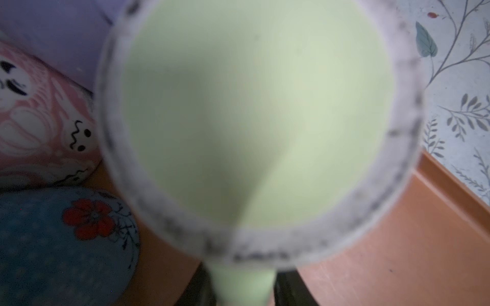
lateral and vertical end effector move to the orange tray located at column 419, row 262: Right: 12 cm, down: 3 cm
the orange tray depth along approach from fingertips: 1 cm
